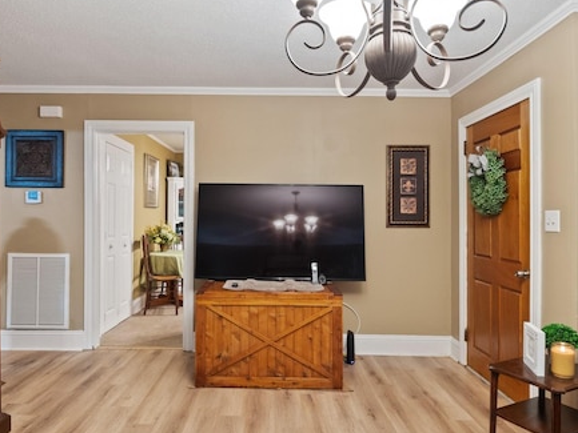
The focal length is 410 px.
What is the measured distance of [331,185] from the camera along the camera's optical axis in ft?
12.3

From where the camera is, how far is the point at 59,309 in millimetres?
3816

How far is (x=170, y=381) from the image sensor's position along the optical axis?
3173 mm

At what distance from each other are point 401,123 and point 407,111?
13 centimetres

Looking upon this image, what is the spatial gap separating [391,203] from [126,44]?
8.43ft

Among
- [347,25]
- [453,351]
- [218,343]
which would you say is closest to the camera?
[347,25]

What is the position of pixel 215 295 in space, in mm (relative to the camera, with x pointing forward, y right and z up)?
(3119, -561, -603)

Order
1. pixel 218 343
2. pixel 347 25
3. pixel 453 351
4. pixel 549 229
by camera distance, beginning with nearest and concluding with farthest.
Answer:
pixel 347 25
pixel 549 229
pixel 218 343
pixel 453 351

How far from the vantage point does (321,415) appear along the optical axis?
2667 millimetres

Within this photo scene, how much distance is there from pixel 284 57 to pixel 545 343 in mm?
2463

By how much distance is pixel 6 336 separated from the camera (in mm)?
3801

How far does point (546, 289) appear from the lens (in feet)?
8.34

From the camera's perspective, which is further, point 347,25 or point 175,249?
point 175,249

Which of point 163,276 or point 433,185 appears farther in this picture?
point 163,276

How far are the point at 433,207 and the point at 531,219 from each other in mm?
1294

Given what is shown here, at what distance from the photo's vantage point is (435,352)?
12.6ft

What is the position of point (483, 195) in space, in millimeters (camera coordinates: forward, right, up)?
(3038, 1414, 152)

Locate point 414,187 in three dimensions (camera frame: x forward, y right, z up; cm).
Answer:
(390, 117, 27)

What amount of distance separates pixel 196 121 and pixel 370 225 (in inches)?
74.7

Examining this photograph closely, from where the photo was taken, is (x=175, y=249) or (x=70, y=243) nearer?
(x=70, y=243)

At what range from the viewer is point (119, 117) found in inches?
152

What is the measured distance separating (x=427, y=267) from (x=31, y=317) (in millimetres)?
3764

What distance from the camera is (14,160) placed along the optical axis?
12.6ft
